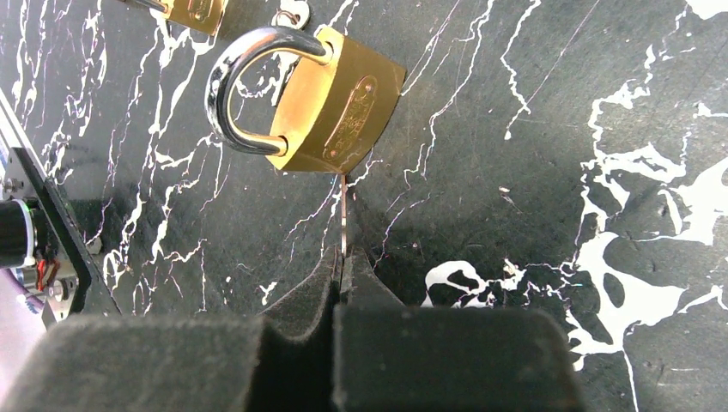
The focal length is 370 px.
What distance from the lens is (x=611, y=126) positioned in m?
0.106

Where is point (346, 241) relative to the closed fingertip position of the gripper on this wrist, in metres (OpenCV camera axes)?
(0.000, -0.004, 0.011)

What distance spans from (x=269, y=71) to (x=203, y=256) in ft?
0.367

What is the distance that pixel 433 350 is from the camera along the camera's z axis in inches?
1.24

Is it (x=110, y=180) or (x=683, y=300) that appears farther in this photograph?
(x=110, y=180)

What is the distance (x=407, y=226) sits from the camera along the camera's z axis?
14.4 cm

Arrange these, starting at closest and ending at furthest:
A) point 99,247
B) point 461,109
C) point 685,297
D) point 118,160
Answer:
point 685,297 < point 461,109 < point 118,160 < point 99,247

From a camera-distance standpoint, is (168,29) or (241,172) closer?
(241,172)

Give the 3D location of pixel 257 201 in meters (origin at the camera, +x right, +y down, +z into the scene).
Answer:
(-0.055, -0.004, 0.189)

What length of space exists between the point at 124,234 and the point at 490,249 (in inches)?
10.22

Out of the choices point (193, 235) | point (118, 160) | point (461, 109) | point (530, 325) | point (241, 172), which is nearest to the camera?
point (530, 325)

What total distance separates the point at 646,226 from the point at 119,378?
12.3 centimetres

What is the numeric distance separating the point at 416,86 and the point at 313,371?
112 mm

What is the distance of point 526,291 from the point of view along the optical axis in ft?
0.398

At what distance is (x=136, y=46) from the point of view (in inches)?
9.74

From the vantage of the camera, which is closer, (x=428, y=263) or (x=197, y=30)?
(x=428, y=263)

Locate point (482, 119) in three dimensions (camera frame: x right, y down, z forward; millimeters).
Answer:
(40, -31, 126)

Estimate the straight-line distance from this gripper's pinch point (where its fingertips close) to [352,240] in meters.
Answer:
0.011

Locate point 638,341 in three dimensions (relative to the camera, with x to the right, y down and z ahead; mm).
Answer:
(78, 38, 105)

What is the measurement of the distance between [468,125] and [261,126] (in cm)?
10.4

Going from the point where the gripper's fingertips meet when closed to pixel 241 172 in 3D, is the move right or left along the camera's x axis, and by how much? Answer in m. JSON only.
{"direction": "left", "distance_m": 0.057}

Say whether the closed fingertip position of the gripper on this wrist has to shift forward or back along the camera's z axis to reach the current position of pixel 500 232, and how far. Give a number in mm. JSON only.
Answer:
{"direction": "back", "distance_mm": 24}

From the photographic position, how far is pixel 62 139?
324mm

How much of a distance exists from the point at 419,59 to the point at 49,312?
0.424 meters

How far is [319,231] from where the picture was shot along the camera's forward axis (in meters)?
0.168

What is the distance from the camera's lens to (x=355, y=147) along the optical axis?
5.59 inches

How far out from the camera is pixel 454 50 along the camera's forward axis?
13.0 cm
